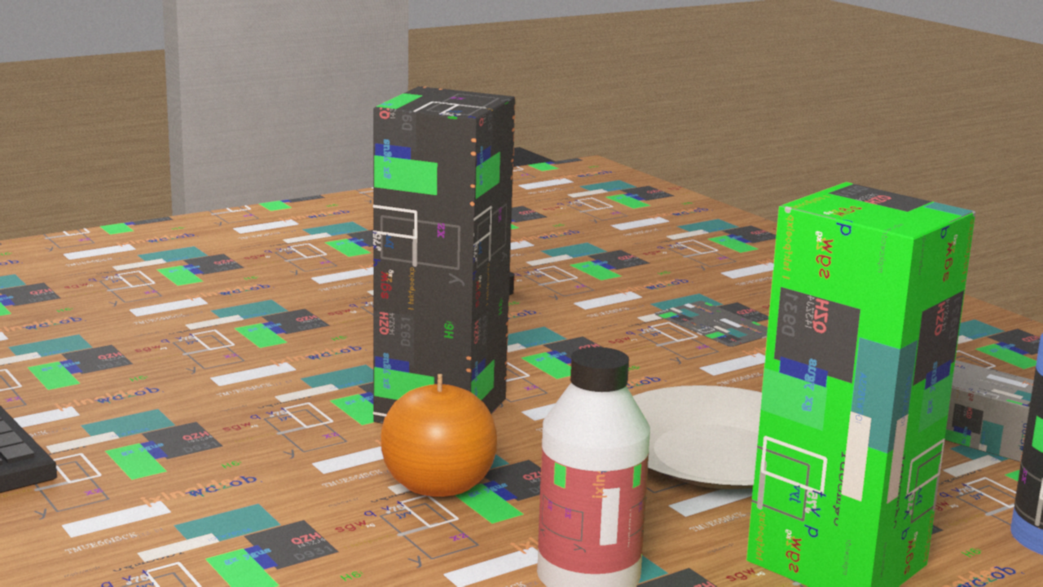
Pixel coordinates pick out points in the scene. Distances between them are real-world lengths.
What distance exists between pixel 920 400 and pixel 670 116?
4004mm

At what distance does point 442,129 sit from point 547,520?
0.255 meters

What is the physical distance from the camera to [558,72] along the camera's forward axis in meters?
5.322

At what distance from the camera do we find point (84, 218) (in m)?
3.552

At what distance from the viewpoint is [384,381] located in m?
0.992

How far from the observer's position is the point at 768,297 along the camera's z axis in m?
1.262

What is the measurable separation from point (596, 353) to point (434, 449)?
132 millimetres

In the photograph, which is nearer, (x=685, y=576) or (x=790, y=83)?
(x=685, y=576)

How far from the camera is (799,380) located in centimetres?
79.6

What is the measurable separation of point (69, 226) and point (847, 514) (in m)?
2.960

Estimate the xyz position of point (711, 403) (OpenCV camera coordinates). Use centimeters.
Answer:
(12.7, 7.4, 102.1)

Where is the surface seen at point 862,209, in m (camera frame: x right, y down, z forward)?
(0.173, -0.043, 0.777)

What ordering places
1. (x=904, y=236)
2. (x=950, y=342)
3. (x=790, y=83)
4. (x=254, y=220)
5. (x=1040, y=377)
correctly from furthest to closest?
(x=790, y=83) > (x=254, y=220) > (x=1040, y=377) > (x=950, y=342) > (x=904, y=236)

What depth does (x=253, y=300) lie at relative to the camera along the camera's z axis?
1215mm

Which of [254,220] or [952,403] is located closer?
[952,403]

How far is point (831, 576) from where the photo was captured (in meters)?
0.812

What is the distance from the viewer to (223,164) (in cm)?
301.7

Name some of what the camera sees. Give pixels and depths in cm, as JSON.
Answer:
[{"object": "box", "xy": [856, 385], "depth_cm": 77.3}, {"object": "card", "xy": [715, 323], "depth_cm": 119.8}]
